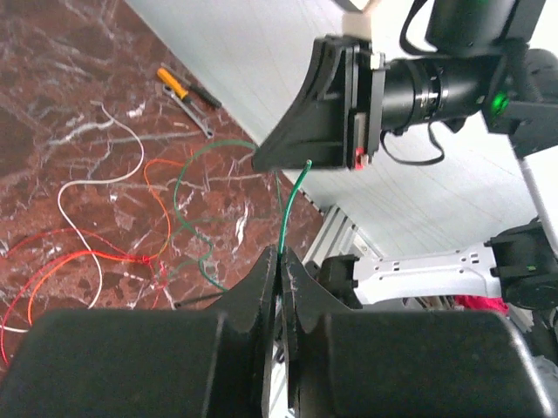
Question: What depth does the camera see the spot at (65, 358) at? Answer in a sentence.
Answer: In camera coordinates, the spot at (65, 358) has a depth of 3.2 centimetres.

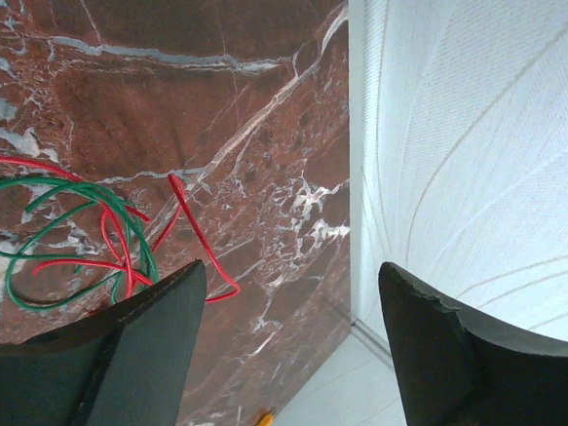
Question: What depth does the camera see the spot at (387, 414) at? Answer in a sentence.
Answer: In camera coordinates, the spot at (387, 414) has a depth of 75.5 centimetres.

